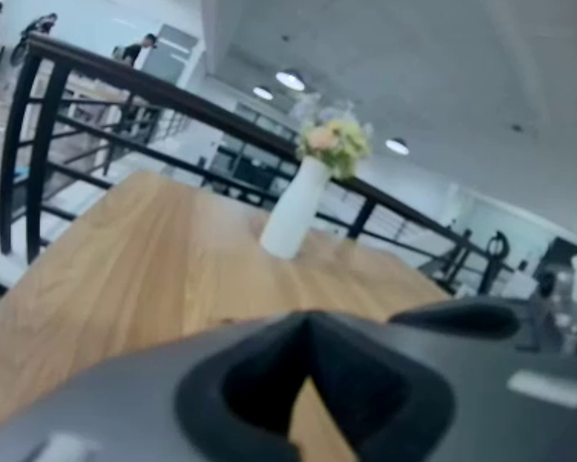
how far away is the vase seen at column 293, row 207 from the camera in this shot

roughly 0.51 m

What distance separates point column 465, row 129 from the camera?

roughly 3.91 m

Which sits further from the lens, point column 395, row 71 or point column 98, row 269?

point column 395, row 71

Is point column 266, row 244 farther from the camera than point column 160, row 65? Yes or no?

no

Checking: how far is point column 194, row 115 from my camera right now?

roughly 0.68 m

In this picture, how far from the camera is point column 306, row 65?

roughly 4.26 m

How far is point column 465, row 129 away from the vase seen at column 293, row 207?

roughly 5.54 m

